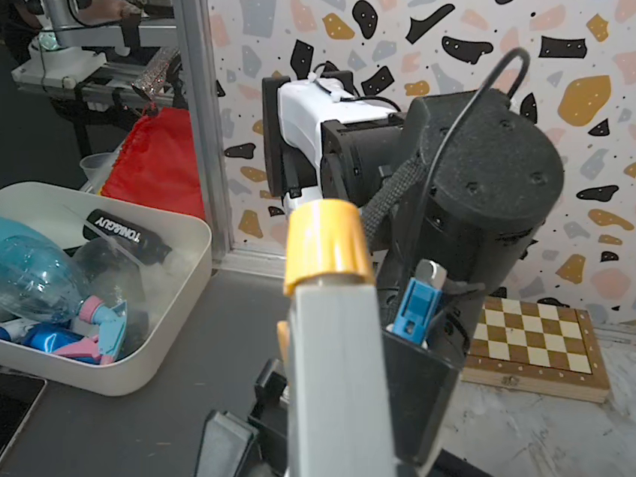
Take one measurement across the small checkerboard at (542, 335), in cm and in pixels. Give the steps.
Real size ≈ 12.3 cm
Edges: (534, 391), (548, 304)
Size in the image = sqrt((548 - 534)^2 + (391 - 304)^2) = 88 px
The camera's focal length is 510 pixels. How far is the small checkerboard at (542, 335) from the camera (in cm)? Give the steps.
Distance from the camera = focal length * real size / size in the image = 510 * 12.3 / 88 = 71.3 cm
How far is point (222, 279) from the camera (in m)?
0.764
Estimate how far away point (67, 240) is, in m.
0.777
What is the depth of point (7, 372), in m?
0.627
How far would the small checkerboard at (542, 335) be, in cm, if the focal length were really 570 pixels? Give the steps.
Distance from the camera = focal length * real size / size in the image = 570 * 12.3 / 88 = 79.7 cm
